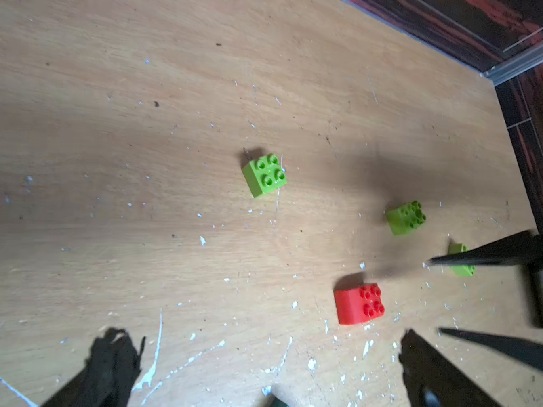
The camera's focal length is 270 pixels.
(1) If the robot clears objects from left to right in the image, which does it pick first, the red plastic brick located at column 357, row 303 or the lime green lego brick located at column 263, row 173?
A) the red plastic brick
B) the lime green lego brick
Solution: B)
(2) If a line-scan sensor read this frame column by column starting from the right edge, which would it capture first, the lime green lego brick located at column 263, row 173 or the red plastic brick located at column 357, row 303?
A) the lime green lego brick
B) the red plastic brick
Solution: B)
